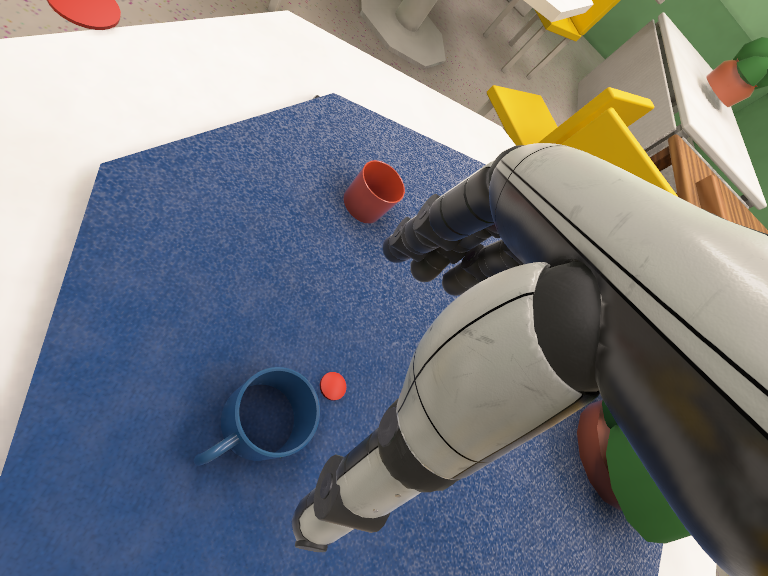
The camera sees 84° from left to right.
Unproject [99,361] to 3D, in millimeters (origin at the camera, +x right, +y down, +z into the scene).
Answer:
(-282, 73, 426)

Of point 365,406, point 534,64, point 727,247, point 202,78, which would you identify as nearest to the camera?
point 727,247

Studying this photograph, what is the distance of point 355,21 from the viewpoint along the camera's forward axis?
2.31 meters

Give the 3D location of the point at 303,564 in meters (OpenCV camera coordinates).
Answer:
(-0.085, 0.292, 0.453)

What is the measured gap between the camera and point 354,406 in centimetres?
55.7

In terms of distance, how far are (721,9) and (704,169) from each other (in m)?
3.19

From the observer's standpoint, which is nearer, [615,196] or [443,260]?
[615,196]

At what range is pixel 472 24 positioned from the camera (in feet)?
10.19

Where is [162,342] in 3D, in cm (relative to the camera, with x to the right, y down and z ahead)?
(-23.9, 5.9, 46.3)

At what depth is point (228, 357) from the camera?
0.49 metres

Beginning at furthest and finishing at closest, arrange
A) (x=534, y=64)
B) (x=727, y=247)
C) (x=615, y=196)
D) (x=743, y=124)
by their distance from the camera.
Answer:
(x=743, y=124) > (x=534, y=64) > (x=615, y=196) > (x=727, y=247)

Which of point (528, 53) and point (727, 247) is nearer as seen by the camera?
point (727, 247)

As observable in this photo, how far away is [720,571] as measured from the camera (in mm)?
2152

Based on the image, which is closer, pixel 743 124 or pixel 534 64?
pixel 534 64

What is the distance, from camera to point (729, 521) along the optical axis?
0.222ft

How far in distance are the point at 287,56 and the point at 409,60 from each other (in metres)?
1.87

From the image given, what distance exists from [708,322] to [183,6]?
2.14m

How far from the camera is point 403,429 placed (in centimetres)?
13.0

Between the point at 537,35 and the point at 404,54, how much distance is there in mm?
1055

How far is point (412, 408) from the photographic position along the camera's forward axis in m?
0.12

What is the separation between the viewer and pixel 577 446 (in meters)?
0.76

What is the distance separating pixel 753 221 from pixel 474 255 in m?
2.74

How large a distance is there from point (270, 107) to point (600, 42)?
5037 mm
